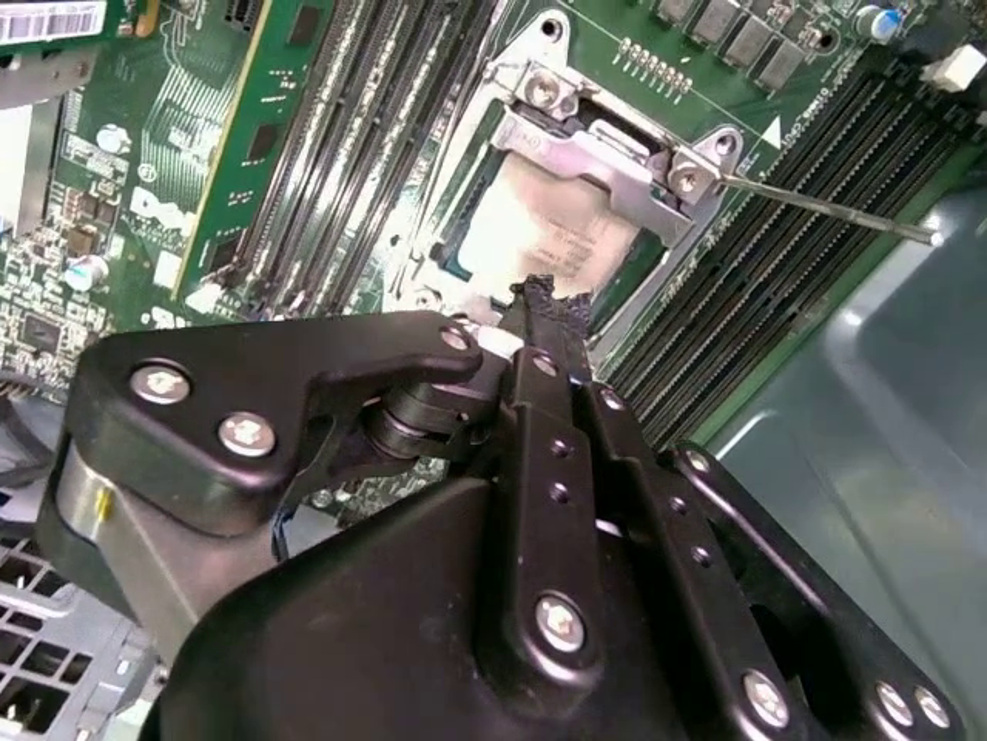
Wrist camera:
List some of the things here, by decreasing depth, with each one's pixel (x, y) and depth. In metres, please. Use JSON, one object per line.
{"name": "green motherboard", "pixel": [238, 159], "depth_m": 0.148}
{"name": "white plastic connector", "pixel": [955, 73], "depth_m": 0.139}
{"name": "green ram module", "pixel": [287, 37], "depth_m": 0.136}

